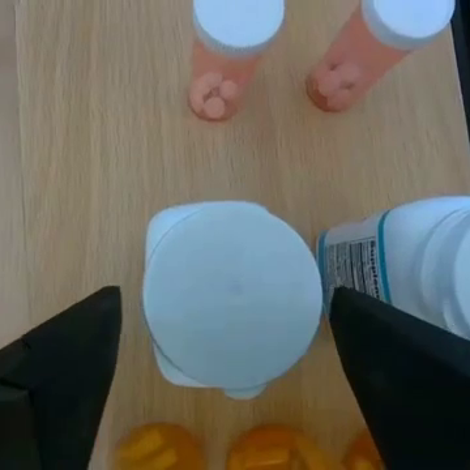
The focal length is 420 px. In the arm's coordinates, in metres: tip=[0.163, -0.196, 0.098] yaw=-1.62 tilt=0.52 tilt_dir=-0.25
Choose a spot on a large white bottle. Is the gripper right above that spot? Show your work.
Large white bottle: pixel (233, 294)
Spot straight below the gripper: (225, 312)
Error right in the picture: about -0.003 m
Error up in the picture: about 0.004 m
Picture right, in the arm's axes = (cos(yaw), sin(yaw)) = (cos(-1.62), sin(-1.62)) = (-0.049, -0.999)
Picture up, in the arm's axes = (-sin(yaw), cos(yaw)) = (0.999, -0.049)
Move = error right * picture right + error up * picture up = -0.003 * (-0.049, -0.999) + 0.004 * (0.999, -0.049) = (0.004, 0.003) m
Target = tip + move = (0.163, -0.196) + (0.004, 0.003) = (0.167, -0.193) m
Distance to move = sqrt(0.004^2 + 0.003^2) = 0.005 m
Lined up (within 0.02 m)? 0.005 < 0.02, so yes
